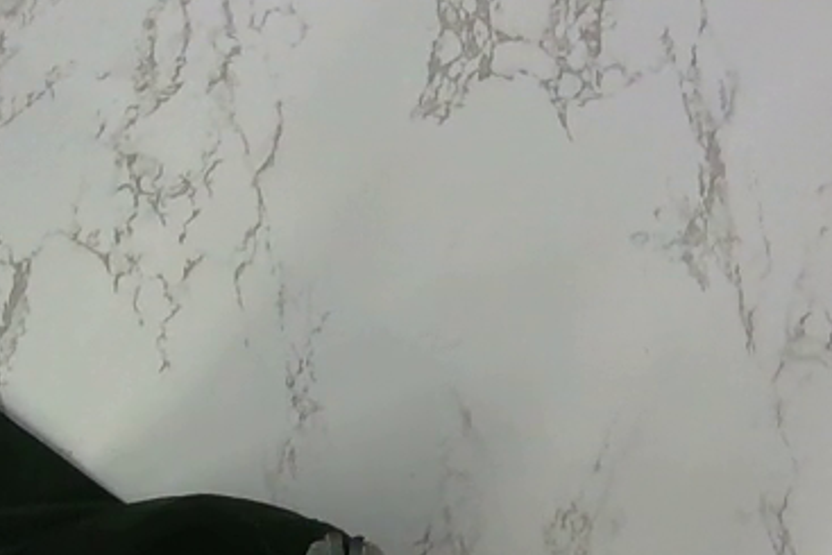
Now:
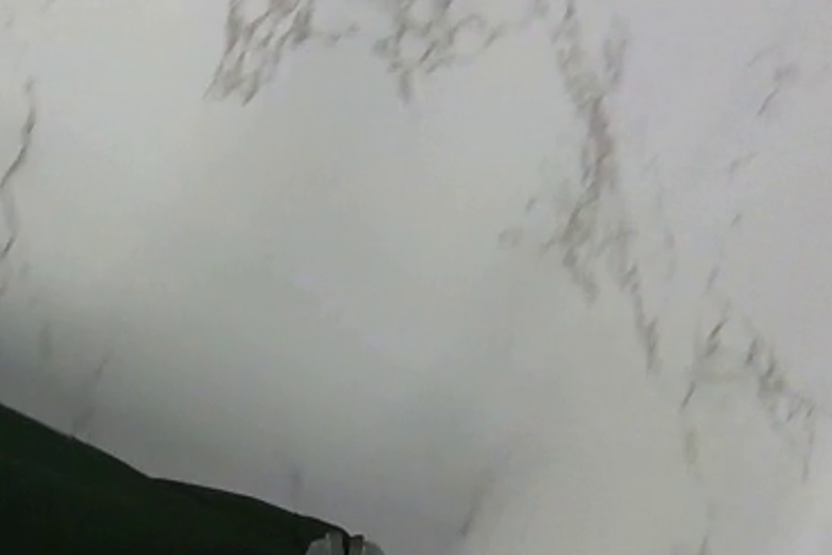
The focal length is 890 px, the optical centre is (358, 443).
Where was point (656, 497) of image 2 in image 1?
[750, 451]
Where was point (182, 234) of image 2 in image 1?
[387, 223]
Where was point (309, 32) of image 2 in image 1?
[490, 72]
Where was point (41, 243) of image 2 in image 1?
[282, 225]
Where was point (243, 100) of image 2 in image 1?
[439, 121]
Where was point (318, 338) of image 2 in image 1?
[488, 309]
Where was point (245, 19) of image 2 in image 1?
[442, 60]
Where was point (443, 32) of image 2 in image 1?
[592, 76]
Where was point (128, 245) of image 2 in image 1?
[346, 230]
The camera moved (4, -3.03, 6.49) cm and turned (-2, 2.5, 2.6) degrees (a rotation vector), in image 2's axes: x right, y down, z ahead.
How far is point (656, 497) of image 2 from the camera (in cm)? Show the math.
Match in image 1: (750, 451)
Lens distortion: small
Corrected for the turn = (750, 451) rotated by (2, -2.5, -2.6) degrees = (704, 403)
Disparity in y = 403 - 497 = -94 px
Pixels from centre = 403 - 443 = -40 px
Depth = (focal length · move down - pixels from centre · move ahead) / disparity = (890 · (-3.03) - (-40) · 6.49) / (-94) = (-2696.7 - (-259.6)) / (-94) = -2437.1 / (-94) = 25.9 cm
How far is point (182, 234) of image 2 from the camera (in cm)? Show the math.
Match in image 1: (387, 223)
Lens distortion: small
Corrected for the turn = (387, 223) rotated by (2, -2.5, -2.6) degrees = (337, 190)
Disparity in x = 337 - 182 = 155 px
Pixels from centre = 337 - 358 = -21 px
Depth = (focal length · move right - pixels from centre · move ahead) / disparity = (890 · 4 - (-21) · 6.49) / 155 = (3560 - (-136.29)) / 155 = 3696.29 / 155 = 23.8 cm
